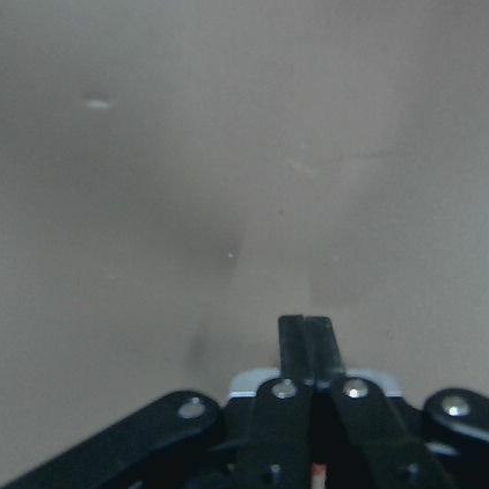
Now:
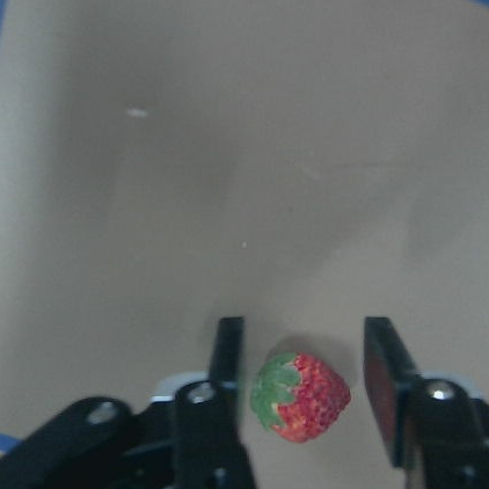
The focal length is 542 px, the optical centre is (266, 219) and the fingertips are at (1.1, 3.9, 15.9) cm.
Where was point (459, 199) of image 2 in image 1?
[469, 192]
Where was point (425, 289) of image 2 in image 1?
[436, 295]
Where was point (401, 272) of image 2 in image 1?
[409, 278]
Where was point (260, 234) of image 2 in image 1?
[248, 242]
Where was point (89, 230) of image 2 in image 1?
[51, 247]
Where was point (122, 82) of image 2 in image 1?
[79, 67]
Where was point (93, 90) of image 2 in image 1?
[45, 79]
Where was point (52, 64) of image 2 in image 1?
out of view
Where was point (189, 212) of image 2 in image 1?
[166, 221]
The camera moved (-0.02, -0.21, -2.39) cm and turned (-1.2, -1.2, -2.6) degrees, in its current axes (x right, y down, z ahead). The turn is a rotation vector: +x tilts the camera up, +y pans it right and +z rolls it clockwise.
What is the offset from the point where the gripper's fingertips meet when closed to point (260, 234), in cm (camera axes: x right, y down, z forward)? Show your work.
Match in image 1: (248, 242)
Lens distortion: small
Corrected for the turn = (248, 242) rotated by (1.2, 1.2, 2.6) degrees = (259, 230)
Disparity in y = 230 − 234 = -4 px, too small to triangulate
Depth ≈ 18.9 cm
Right of the camera = (x − centre x) × depth ÷ focal length = (260 − 266) × 18.9 ÷ 542 = -0.2 cm
Down from the camera = (y − centre y) × depth ÷ focal length = (234 − 219) × 18.9 ÷ 542 = 0.5 cm
From the fingertips = (right, down, depth) − fingertips = (-0.2, 0.5, 18.9) − (1.1, 3.9, 15.9) = (-1.3, -3.4, 3.0) cm
Between the fingers? no
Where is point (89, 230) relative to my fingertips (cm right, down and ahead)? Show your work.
Match in image 1: (51, 247)
Lens distortion: small
Corrected for the turn = (51, 247) rotated by (1.2, 1.2, 2.6) degrees = (63, 226)
Disparity in x = 63 − 89 = -26 px
Pixels from centre = 63 − 266 = -203 px
Depth = (focal length × move right − pixels from centre × move ahead) ÷ disparity = (542 × (-0.02) − (-203) × (-2.39)) ÷ (-26) = (-10.84 − 485.17) ÷ (-26) = -496.01 ÷ (-26) = 19.1 cm
Right of the camera = (x − centre x) × depth ÷ focal length = (89 − 266) × 19.1 ÷ 542 = -6.2 cm
Down from the camera = (y − centre y) × depth ÷ focal length = (230 − 219) × 19.1 ÷ 542 = 0.4 cm
From the fingertips = (right, down, depth) − fingertips = (-6.2, 0.4, 19.1) − (1.1, 3.9, 15.9) = (-7.3, -3.5, 3.2) cm
Between the fingers? no
